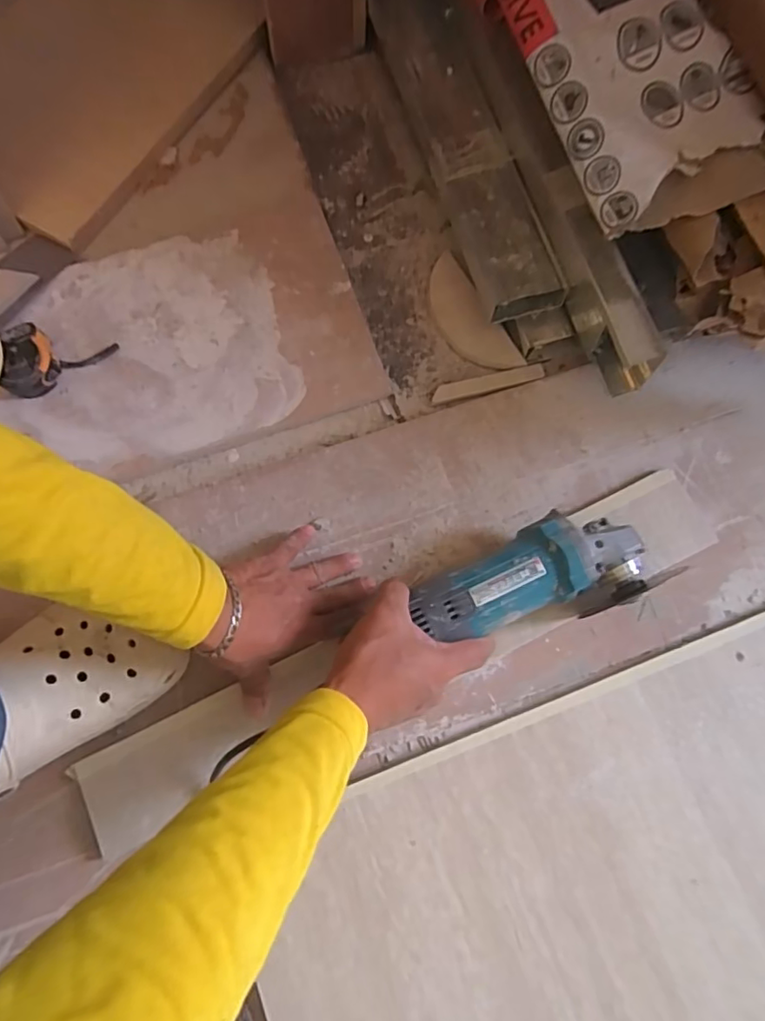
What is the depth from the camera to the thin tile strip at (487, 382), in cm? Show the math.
Edge pixels: (431, 397), (545, 371)
Actual size parallel to the image plane ≈ 12.1 cm
Size in the image = √((545 - 431)² + (397 - 371)²) = 117 px
Focal length ≈ 560 px
Distance = focal length × actual size / size in the image = 560 × 12.1 / 117 = 57.9 cm
